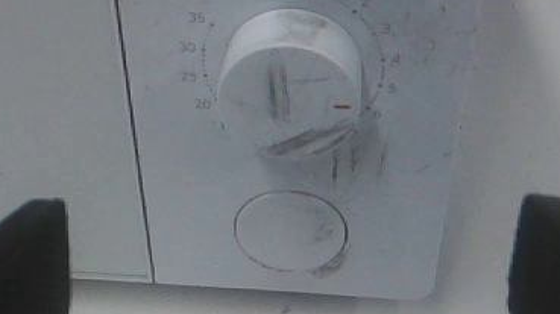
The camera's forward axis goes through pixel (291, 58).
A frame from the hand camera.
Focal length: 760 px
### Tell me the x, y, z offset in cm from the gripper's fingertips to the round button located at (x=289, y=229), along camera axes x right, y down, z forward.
(-0.1, 2.4, 11.8)

